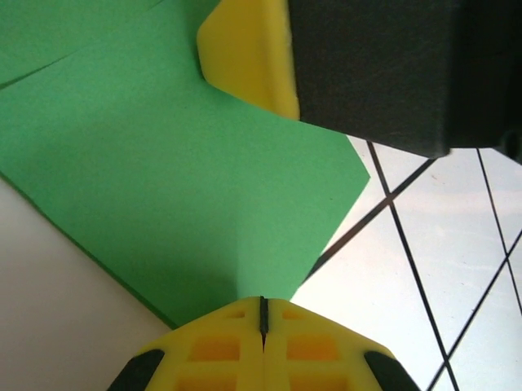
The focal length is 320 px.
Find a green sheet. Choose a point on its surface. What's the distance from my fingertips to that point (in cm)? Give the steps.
Where the fingertips would meet: at (264, 314), depth ≈ 9.4 cm
Green sheet: at (207, 199), depth ≈ 9.9 cm
Ahead = object depth − fingertip depth = 9.9 − 9.4 = 0.5 cm
Right of the fingertips ≈ -1.7 cm
Down from the fingertips ≈ -3.4 cm
Distance = √(ahead² + right² + down²) = √(0.5² + (-1.7)² + (-3.4)²) = 3.8 cm
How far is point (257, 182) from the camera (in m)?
0.110
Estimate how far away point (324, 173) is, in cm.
12.8
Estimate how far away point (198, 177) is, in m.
0.098
